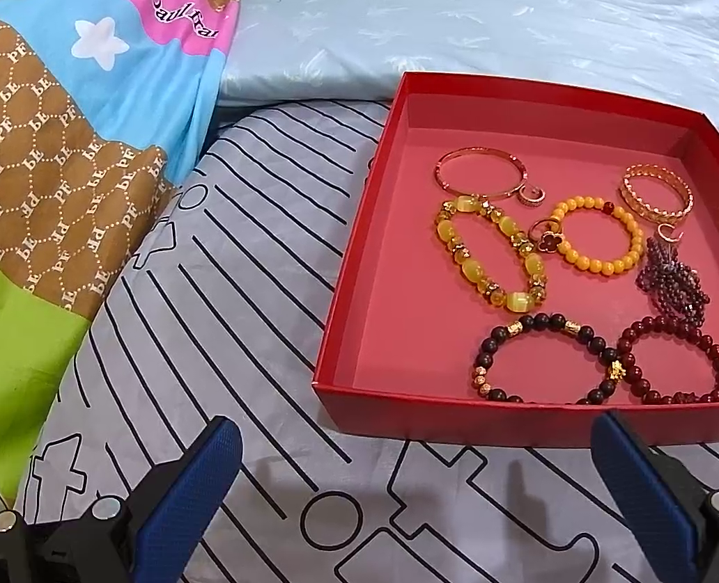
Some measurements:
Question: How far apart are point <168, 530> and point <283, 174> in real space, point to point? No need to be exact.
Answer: That's roughly 26 cm.

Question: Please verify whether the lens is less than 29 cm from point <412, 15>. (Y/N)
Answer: N.

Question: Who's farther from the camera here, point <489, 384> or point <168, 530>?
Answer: Point <489, 384> lies farther out.

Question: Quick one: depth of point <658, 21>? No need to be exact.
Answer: 41 cm or so.

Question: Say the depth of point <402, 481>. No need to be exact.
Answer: Its depth is about 16 cm.

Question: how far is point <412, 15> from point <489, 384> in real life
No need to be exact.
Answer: Around 40 cm, point to point.

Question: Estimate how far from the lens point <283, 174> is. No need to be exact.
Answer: Roughly 30 cm from the viewpoint.

